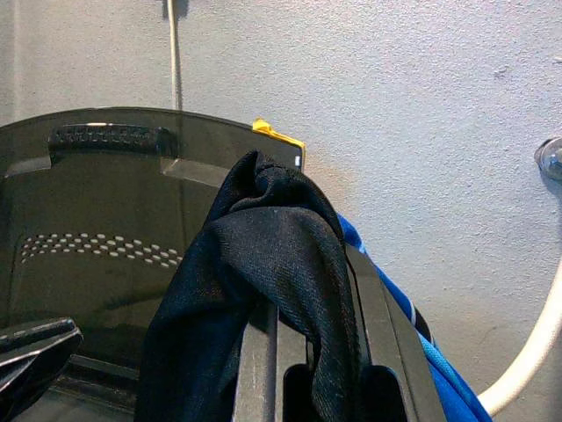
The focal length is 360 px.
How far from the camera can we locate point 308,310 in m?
0.07

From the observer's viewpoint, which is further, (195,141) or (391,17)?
(391,17)

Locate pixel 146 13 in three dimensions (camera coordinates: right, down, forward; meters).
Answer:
(-0.207, -0.295, 0.542)

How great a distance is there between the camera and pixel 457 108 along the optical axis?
1.470 feet

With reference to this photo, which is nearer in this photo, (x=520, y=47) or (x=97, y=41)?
(x=520, y=47)

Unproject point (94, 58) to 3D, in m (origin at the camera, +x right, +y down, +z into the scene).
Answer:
(-0.301, -0.239, 0.571)

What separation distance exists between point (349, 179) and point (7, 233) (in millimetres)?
422

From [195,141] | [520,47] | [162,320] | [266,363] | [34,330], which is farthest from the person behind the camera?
[520,47]

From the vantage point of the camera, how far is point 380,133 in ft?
1.55

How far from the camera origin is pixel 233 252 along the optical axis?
8.5 centimetres

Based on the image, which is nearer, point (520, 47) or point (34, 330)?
point (34, 330)

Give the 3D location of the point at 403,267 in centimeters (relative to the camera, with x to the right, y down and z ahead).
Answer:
(16.3, 8.1, 47.4)

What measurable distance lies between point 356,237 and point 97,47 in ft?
2.02

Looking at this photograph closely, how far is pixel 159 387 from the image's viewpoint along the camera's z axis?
0.339 ft

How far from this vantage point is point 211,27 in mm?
519

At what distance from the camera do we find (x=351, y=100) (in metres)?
0.48

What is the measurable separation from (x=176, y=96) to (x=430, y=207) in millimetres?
399

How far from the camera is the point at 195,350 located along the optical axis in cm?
9.6

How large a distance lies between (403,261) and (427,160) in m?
0.14

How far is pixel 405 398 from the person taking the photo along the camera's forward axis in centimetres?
6.2

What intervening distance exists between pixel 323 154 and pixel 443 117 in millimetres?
159

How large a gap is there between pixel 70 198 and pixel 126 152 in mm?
90

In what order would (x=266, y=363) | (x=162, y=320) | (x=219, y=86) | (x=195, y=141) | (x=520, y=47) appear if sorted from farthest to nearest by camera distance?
(x=219, y=86), (x=520, y=47), (x=195, y=141), (x=162, y=320), (x=266, y=363)
